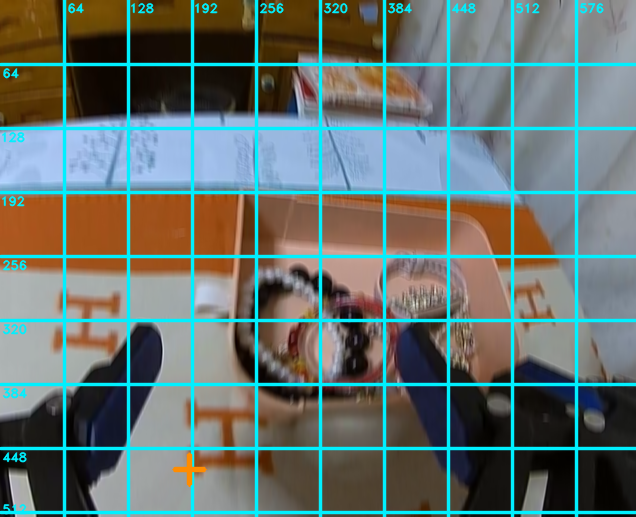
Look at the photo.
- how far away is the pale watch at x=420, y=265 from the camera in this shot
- 25.5 cm
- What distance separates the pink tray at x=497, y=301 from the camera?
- 22.6 cm
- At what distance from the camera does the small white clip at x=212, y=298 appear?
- 19.8 cm
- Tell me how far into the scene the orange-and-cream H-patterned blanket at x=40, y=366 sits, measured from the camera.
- 16.9 cm
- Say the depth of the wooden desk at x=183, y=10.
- 64.7 cm
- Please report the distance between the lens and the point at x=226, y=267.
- 24.2 cm
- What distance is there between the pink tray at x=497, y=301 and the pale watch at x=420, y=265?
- 6.2 cm
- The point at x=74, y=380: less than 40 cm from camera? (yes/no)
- Yes
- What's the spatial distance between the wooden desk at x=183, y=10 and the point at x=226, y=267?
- 73.7 cm
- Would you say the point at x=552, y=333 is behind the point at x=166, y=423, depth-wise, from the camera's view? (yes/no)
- Yes
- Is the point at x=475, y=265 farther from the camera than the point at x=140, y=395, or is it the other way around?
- The point at x=475, y=265
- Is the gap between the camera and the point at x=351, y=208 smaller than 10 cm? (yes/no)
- No
